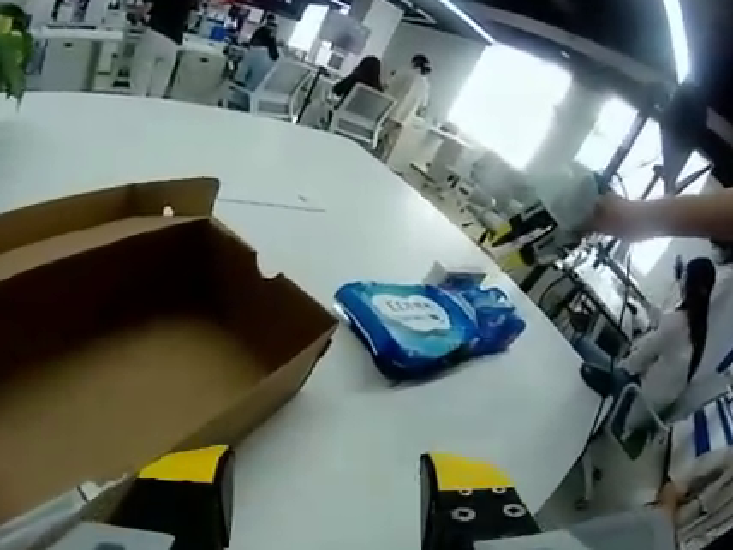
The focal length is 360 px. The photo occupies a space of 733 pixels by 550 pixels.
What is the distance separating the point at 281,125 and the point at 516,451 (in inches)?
39.90

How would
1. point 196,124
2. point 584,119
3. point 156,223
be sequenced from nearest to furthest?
point 156,223, point 196,124, point 584,119

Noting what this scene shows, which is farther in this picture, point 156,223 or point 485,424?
point 485,424

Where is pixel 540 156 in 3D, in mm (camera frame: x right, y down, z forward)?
(2145, -1432, 3879)

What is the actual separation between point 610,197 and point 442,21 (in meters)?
5.414

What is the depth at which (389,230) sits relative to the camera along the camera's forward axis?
693 millimetres

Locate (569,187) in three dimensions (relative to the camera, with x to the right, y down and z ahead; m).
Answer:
(0.230, -0.098, 0.352)

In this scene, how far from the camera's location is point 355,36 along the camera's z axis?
3.108 metres

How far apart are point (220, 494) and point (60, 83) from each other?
10.623ft

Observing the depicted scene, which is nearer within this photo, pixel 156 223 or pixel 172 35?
pixel 156 223

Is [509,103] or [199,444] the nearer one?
[199,444]

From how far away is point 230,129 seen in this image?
796 millimetres

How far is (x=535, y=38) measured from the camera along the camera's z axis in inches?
140.74

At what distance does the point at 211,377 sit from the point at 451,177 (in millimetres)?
4152

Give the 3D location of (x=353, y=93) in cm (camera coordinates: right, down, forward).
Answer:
(-7.4, -147.1, 266.7)

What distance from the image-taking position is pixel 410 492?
0.267m

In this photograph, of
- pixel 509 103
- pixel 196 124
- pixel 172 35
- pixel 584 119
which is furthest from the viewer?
pixel 509 103

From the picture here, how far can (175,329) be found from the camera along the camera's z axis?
0.283 meters

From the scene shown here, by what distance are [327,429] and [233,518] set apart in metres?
0.115

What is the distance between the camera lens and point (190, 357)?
27.0 cm

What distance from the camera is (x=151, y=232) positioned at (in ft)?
0.800

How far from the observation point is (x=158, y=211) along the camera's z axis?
0.333 metres

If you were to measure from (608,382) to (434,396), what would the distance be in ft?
1.579
